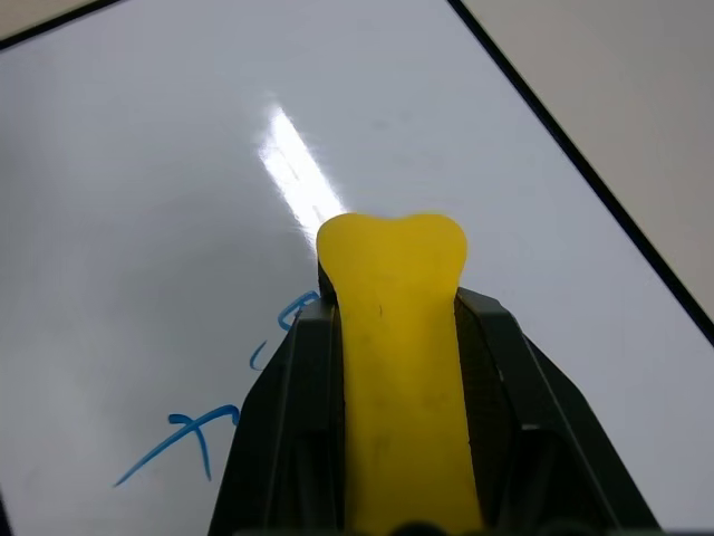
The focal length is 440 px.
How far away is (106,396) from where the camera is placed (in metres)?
0.122

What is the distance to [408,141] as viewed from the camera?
144 mm

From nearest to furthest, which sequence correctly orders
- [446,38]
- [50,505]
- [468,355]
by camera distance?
[468,355]
[50,505]
[446,38]

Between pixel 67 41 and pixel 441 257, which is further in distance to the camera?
pixel 67 41

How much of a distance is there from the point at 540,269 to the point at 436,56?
0.267 ft

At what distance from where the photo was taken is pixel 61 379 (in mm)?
123

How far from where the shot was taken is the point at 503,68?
153mm

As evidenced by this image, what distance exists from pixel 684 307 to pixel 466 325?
3.59 inches

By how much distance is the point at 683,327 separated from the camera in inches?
5.16

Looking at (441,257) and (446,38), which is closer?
(441,257)

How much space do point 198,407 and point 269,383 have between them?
0.063 meters

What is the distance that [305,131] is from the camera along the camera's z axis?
0.143 metres

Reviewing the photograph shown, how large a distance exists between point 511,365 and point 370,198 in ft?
0.265

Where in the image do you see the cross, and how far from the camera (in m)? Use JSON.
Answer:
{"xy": [194, 424], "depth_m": 0.121}

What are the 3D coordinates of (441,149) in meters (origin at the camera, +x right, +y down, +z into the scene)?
(0.029, -0.039, 0.143)

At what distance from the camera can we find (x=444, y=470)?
0.076m

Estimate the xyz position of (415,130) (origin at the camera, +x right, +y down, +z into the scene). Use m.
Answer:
(0.021, -0.045, 0.145)

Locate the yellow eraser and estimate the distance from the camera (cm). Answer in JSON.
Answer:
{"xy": [397, 336], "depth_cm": 8.8}

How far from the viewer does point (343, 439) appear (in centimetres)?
7.3
